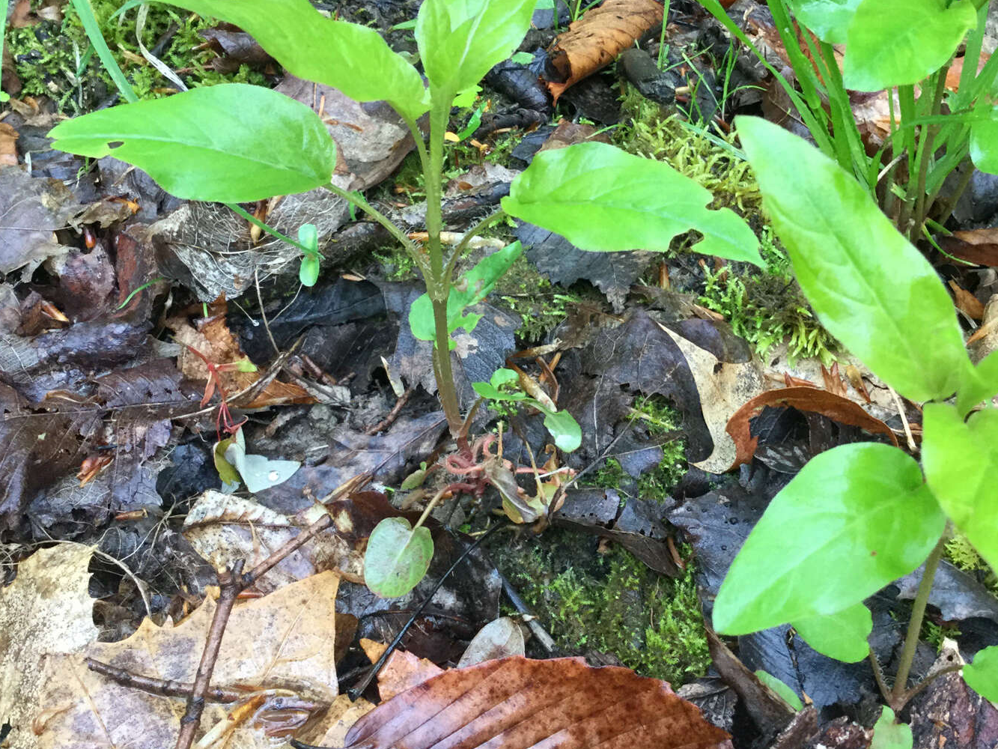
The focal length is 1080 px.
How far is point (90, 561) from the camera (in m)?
0.32
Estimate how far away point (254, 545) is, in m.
0.34
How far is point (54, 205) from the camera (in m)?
0.40
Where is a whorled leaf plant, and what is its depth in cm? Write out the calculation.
Position in the image: (452, 70)
Edges: (60, 126), (752, 236)
Span in pixels = √((752 - 60)² + (236 - 126)²) = 701 px
Real span ≈ 16.0 cm
Depth = focal length · real span / span in pixels = 1080 · 16.0 / 701 = 24.7 cm
